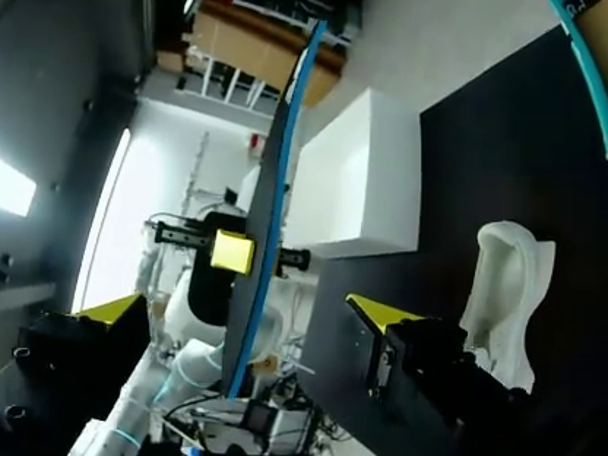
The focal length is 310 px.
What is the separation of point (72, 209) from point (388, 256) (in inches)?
197.19

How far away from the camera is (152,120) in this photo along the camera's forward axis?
4.468m

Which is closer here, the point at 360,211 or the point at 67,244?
the point at 360,211

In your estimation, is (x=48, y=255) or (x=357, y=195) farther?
(x=48, y=255)

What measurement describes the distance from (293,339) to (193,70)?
456.1 centimetres

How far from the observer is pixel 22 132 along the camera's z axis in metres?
2.328

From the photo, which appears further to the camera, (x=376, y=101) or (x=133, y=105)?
(x=133, y=105)

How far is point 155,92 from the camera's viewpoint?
14.672 feet

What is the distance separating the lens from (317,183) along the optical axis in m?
0.738

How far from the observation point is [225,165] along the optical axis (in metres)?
4.828

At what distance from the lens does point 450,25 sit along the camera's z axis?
1.559 meters

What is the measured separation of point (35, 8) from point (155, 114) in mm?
2960

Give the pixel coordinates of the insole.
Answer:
(504, 298)

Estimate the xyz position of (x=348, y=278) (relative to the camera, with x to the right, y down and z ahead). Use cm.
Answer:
(11.4, 12.8, 77.2)

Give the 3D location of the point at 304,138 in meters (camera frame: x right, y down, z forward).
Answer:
(0.025, -1.150, 3.874)

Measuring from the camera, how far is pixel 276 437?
68.20 inches

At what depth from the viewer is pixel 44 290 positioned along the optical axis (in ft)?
10.900

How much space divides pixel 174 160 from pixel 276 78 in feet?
7.306
